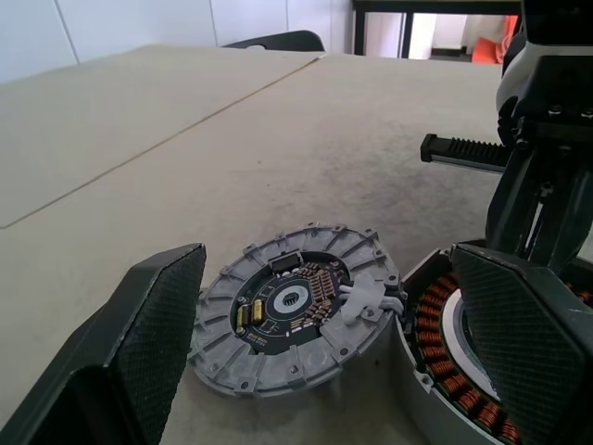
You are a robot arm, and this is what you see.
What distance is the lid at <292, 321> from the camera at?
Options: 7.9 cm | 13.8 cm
13.8 cm
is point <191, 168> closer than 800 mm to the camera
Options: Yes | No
Yes
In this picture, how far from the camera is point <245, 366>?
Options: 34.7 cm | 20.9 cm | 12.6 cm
12.6 cm
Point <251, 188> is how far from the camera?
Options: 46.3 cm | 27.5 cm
27.5 cm
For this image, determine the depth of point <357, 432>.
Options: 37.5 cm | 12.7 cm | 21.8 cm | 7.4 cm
12.7 cm
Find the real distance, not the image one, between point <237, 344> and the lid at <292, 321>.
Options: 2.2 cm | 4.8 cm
2.2 cm
